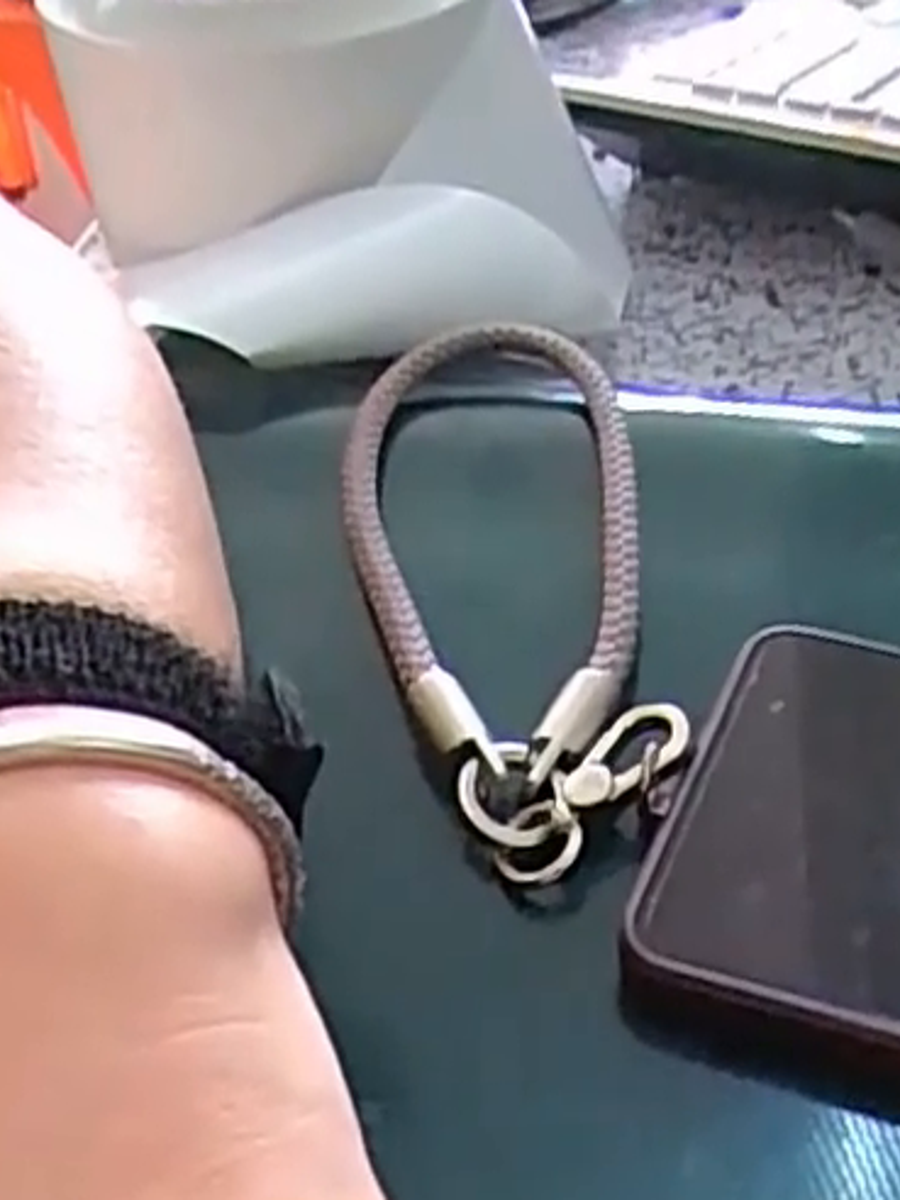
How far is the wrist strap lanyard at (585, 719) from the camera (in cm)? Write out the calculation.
Opposite edges: (455, 332), (568, 875)
Real size ≈ 11.1 cm
Size in the image = √((568 - 455)² + (875 - 332)²) = 555 px
Focal length ≈ 1510 px
Distance from the camera = focal length · real size / size in the image = 1510 · 11.1 / 555 = 30.2 cm
